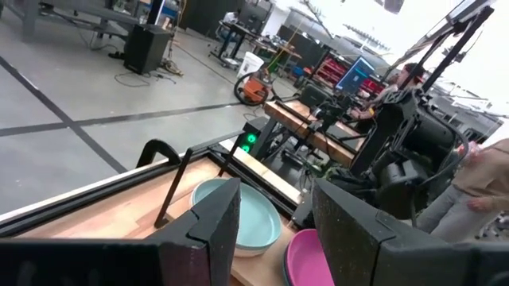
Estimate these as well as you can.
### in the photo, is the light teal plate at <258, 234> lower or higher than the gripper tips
lower

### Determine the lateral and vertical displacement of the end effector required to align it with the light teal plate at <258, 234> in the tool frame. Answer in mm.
left 6 millimeters / down 278 millimeters

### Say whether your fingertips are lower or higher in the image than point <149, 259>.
higher

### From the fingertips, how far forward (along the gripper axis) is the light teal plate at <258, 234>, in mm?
313 millimeters

